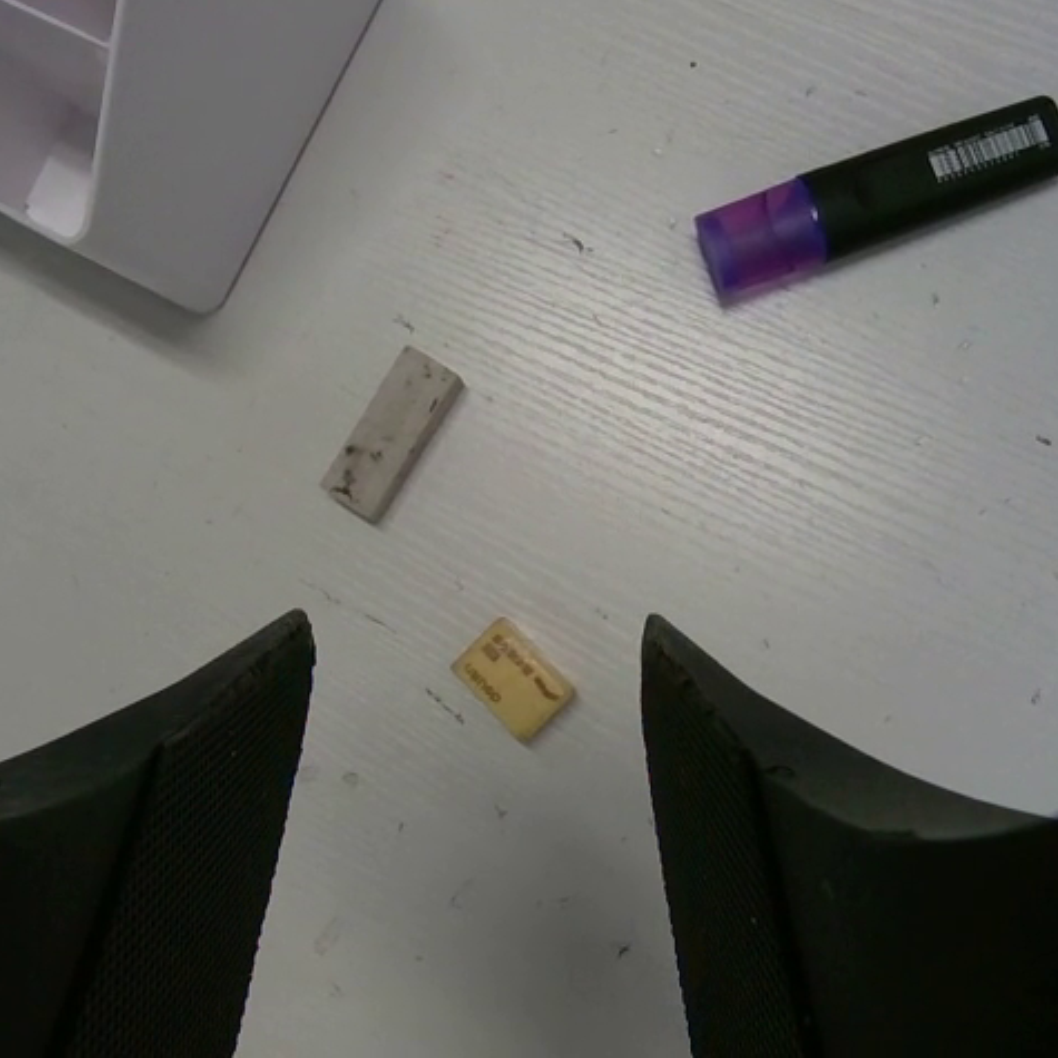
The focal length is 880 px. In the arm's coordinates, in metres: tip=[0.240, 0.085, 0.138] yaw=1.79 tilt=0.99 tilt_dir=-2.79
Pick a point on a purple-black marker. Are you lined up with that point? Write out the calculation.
Purple-black marker: pixel (858, 201)
Where the gripper would land if lowered straight down: (568, 626)
Offset right in the picture ≈ 0.086 m
Offset up in the picture ≈ 0.123 m
Picture right, in the arm's axes = (cos(yaw), sin(yaw)) = (cos(1.79), sin(1.79)) = (-0.217, 0.976)
Picture up, in the arm's axes = (-sin(yaw), cos(yaw)) = (-0.976, -0.217)
Move = offset right × picture right + offset up × picture up = 0.086 × (-0.217, 0.976) + 0.123 × (-0.976, -0.217) = (-0.139, 0.057) m
New position = tip + move = (0.240, 0.085) + (-0.139, 0.057) = (0.101, 0.142) m
Distance to move = √((-0.139)² + 0.057²) = 0.150 m
Lined up (within 0.02 m)? 0.150 ≥ 0.02, so no
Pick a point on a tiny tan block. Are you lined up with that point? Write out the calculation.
Tiny tan block: pixel (502, 669)
Where the gripper would land if lowered straight down: (568, 626)
Offset right in the picture ≈ -0.018 m
Offset up in the picture ≈ -0.013 m
Picture right, in the arm's axes = (cos(yaw), sin(yaw)) = (cos(1.79), sin(1.79)) = (-0.217, 0.976)
Picture up, in the arm's axes = (-sin(yaw), cos(yaw)) = (-0.976, -0.217)
Move = offset right × picture right + offset up × picture up = -0.018 × (-0.217, 0.976) + (-0.013) × (-0.976, -0.217) = (0.017, -0.015) m
New position = tip + move = (0.240, 0.085) + (0.017, -0.015) = (0.257, 0.070) m
Distance to move = √(0.017² + (-0.015)²) = 0.023 m
Lined up (within 0.02 m)? 0.023 ≥ 0.02, so no
